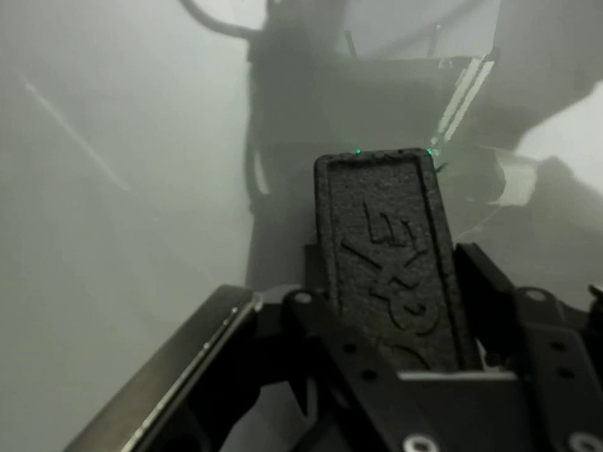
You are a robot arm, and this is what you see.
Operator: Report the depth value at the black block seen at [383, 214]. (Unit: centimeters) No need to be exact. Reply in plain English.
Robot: From the lens, the black block seen at [383, 214] is about 17cm away.
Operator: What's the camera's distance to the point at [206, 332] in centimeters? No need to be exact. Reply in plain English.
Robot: The estimated depth of the point at [206, 332] from the camera is 11cm.
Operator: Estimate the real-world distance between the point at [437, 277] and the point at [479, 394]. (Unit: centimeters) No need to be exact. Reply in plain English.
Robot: The segment joining the point at [437, 277] and the point at [479, 394] has a length of 7cm.
